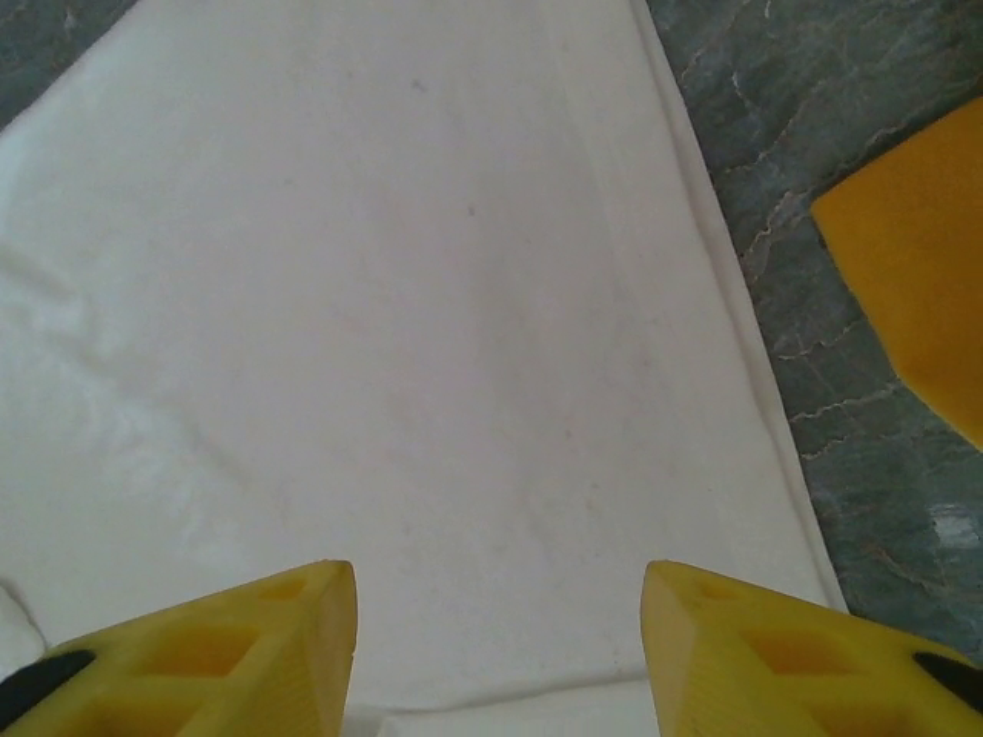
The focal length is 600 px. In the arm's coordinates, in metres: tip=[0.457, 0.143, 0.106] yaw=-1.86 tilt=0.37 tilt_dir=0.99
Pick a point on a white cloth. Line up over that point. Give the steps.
White cloth: pixel (370, 280)
Going straight down, the gripper lands at: (604, 392)
Gap right in the image ≈ -0.071 m
Gap up in the image ≈ 0.027 m
Image right, in the arm's axes = (cos(yaw), sin(yaw)) = (cos(-1.86), sin(-1.86)) = (-0.285, -0.958)
Image up, in the arm's axes = (-sin(yaw), cos(yaw)) = (0.958, -0.285)
Move = gap right × image right + gap up × image up = -0.071 × (-0.285, -0.958) + 0.027 × (0.958, -0.285) = (0.046, 0.060) m
Target = tip + move = (0.457, 0.143) + (0.046, 0.060) = (0.503, 0.203) m
Distance to move = √(0.046² + 0.060²) = 0.076 m
Lined up before moving (within 0.02 m)? 0.076 ≥ 0.02, so no
